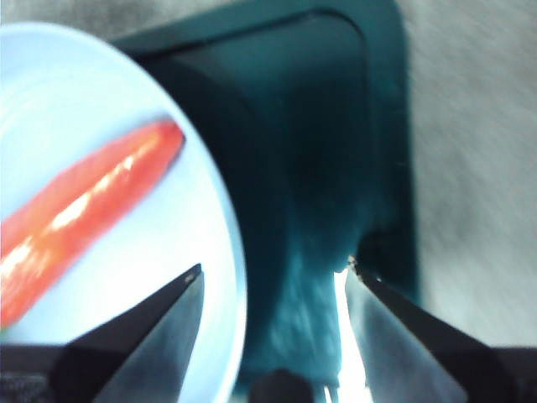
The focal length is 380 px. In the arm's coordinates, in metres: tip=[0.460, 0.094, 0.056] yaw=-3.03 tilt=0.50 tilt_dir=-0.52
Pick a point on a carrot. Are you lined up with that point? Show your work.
Carrot: pixel (47, 234)
Spot straight below the gripper: (310, 266)
Error right in the picture ≈ -0.108 m
Error up in the picture ≈ 0.010 m
Picture right, in the arm's axes = (cos(yaw), sin(yaw)) = (cos(-3.03), sin(-3.03)) = (-0.994, -0.111)
Picture up, in the arm's axes = (-sin(yaw), cos(yaw)) = (0.111, -0.994)
Move = error right × picture right + error up × picture up = -0.108 × (-0.994, -0.111) + 0.010 × (0.111, -0.994) = (0.108, 0.002) m
Target = tip + move = (0.460, 0.094) + (0.108, 0.002) = (0.568, 0.096) m
Length of the move = √(0.108² + 0.002²) = 0.108 m
Lined up (within 0.02 m)? 0.108 ≥ 0.02, so no
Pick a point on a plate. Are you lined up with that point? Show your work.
Plate: pixel (73, 94)
Spot straight below the gripper: (310, 266)
Error right in the picture ≈ -0.104 m
Error up in the picture ≈ 0.071 m
Picture right, in the arm's axes = (cos(yaw), sin(yaw)) = (cos(-3.03), sin(-3.03)) = (-0.994, -0.111)
Picture up, in the arm's axes = (-sin(yaw), cos(yaw)) = (0.111, -0.994)
Move = error right × picture right + error up × picture up = -0.104 × (-0.994, -0.111) + 0.071 × (0.111, -0.994) = (0.111, -0.059) m
Target = tip + move = (0.460, 0.094) + (0.111, -0.059) = (0.571, 0.035) m
Length of the move = √(0.111² + (-0.059)²) = 0.126 m
Lined up (within 0.02 m)? 0.126 ≥ 0.02, so no
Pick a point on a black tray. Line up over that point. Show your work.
Black tray: pixel (289, 87)
Spot straight below the gripper: (310, 266)
Error right in the picture ≈ -0.009 m
Error up in the picture ≈ 0.071 m
Picture right, in the arm's axes = (cos(yaw), sin(yaw)) = (cos(-3.03), sin(-3.03)) = (-0.994, -0.111)
Picture up, in the arm's axes = (-sin(yaw), cos(yaw)) = (0.111, -0.994)
Move = error right × picture right + error up × picture up = -0.009 × (-0.994, -0.111) + 0.071 × (0.111, -0.994) = (0.017, -0.070) m
Target = tip + move = (0.460, 0.094) + (0.017, -0.070) = (0.477, 0.024) m
Length of the move = √(0.017² + (-0.070)²) = 0.072 m
Lined up before the move (within 0.02 m)? 0.072 ≥ 0.02, so no
